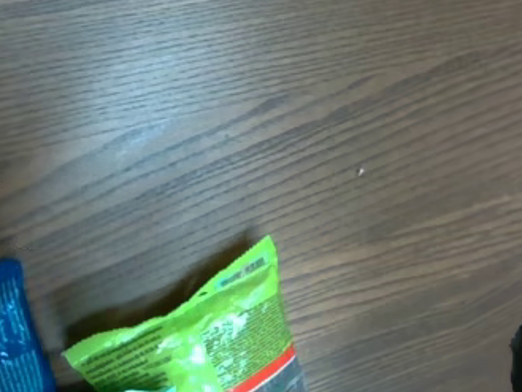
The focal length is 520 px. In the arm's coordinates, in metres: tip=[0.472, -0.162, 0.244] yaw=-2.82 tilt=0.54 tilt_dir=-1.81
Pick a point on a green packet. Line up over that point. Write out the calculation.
Green packet: pixel (213, 349)
Going straight down, the gripper lands at: (118, 207)
Error right in the picture ~ 0.054 m
Error up in the picture ~ -0.087 m
Picture right, in the arm's axes = (cos(yaw), sin(yaw)) = (cos(-2.82), sin(-2.82)) = (-0.949, -0.316)
Picture up, in the arm's axes = (-sin(yaw), cos(yaw)) = (0.316, -0.949)
Move = error right * picture right + error up * picture up = 0.054 * (-0.949, -0.316) + (-0.087) * (0.316, -0.949) = (-0.079, 0.065) m
Target = tip + move = (0.472, -0.162) + (-0.079, 0.065) = (0.393, -0.097) m
Distance to move = sqrt((-0.079)**2 + 0.065**2) = 0.102 m
Lined up to begin with (within 0.02 m)? 0.102 >= 0.02, so no
